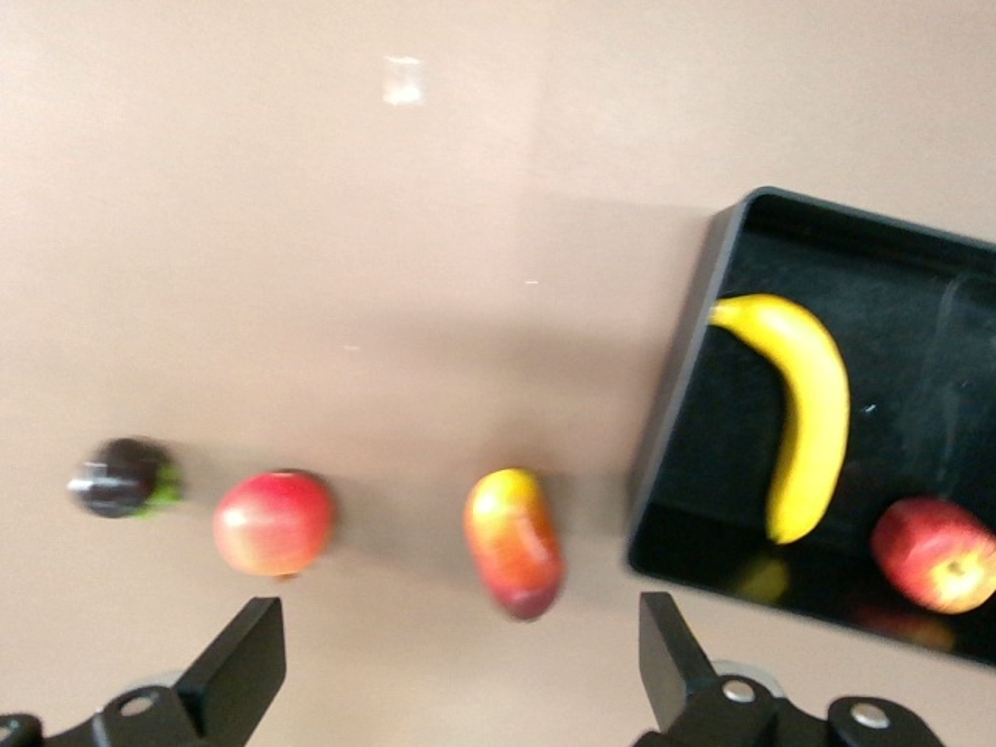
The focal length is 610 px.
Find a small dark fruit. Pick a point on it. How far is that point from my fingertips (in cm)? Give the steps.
Where the fingertips would meet: at (465, 608), depth ≈ 16.4 cm
Small dark fruit: at (126, 475), depth ≈ 46.0 cm
Ahead = object depth − fingertip depth = 46.0 − 16.4 = 29.6 cm
Right of the fingertips ≈ -27.9 cm
Down from the fingertips ≈ 1.1 cm
Straight-line distance = √(ahead² + right² + down²) = √(29.6² + (-27.9)² + 1.1²) = 40.7 cm
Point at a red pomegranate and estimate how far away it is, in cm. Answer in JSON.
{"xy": [274, 522], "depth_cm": 44.0}
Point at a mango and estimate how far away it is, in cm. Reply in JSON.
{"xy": [512, 540], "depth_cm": 43.7}
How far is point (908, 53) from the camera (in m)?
0.374
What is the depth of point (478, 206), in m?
0.424
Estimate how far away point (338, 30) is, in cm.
40.0
